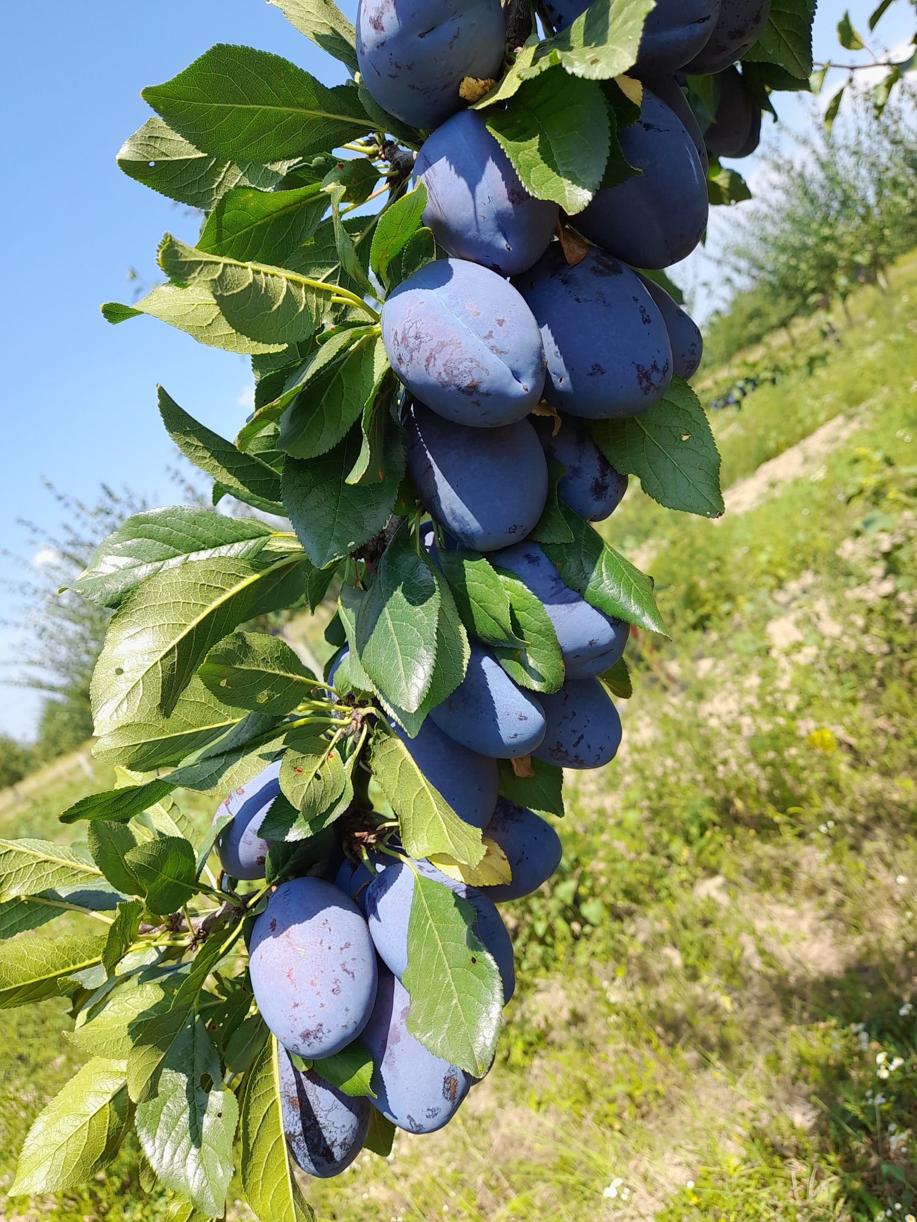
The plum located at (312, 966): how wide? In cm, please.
Approx. 3.6 cm
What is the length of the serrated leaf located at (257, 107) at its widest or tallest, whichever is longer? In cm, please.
Approx. 6.2 cm
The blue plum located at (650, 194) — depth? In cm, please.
Approx. 26.4 cm
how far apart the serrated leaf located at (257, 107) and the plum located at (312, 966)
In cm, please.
Approx. 23.9 cm
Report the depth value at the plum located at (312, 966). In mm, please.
Approx. 288 mm
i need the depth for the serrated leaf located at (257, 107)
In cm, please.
Approx. 26.9 cm
